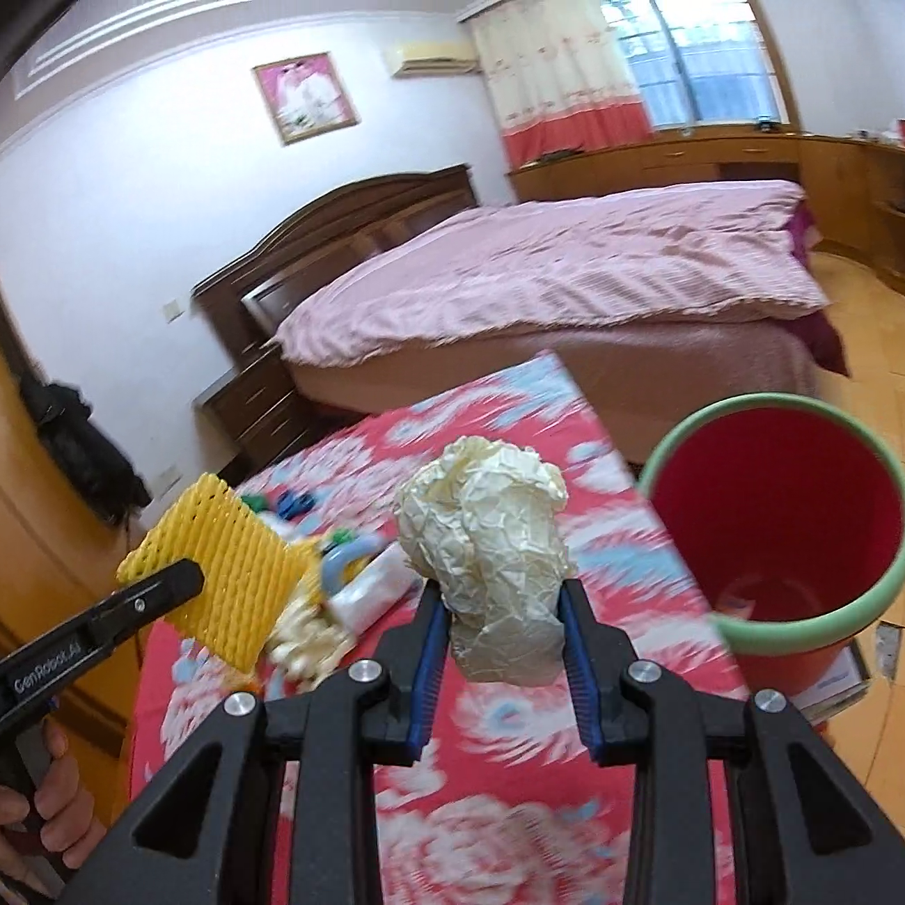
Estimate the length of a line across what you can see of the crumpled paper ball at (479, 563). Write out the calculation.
Actual span ≈ 4.3 cm
Edges: (415, 569), (567, 555)
Span in pixels = √((567 − 415)² + (569 − 555)²) = 153 px
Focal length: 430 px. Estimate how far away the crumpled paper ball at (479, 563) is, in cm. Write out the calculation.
Depth = focal length × actual span ÷ span in pixels = 430 × 4.3 ÷ 153 = 12.1 cm
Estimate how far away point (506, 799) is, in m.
0.172
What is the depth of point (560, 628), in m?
0.106
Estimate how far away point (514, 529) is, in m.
0.117
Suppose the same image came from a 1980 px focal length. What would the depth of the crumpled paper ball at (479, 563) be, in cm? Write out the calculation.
Depth = focal length × actual span ÷ span in pixels = 1980 × 4.3 ÷ 153 = 55.6 cm
